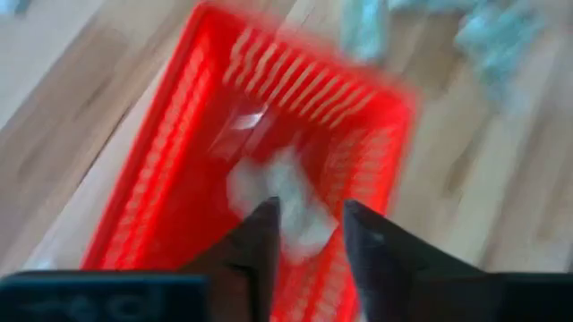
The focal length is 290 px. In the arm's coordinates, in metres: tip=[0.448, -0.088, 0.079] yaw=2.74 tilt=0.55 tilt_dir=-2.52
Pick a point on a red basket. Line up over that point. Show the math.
Red basket: at (338, 114)
Spot straight below the gripper: (268, 207)
Error right in the picture ≈ 0.038 m
Error up in the picture ≈ 0.056 m
Picture right, in the arm's axes = (cos(yaw), sin(yaw)) = (cos(2.74), sin(2.74)) = (-0.920, 0.391)
Picture up, in the arm's axes = (-sin(yaw), cos(yaw)) = (-0.391, -0.920)
Move = error right × picture right + error up × picture up = 0.038 × (-0.920, 0.391) + 0.056 × (-0.391, -0.920) = (-0.057, -0.037) m
New position = tip + move = (0.448, -0.088) + (-0.057, -0.037) = (0.391, -0.125) m
Length of the move = √((-0.057)² + (-0.037)²) = 0.068 m
Lined up already (within 0.02 m)? 0.068 ≥ 0.02, so no
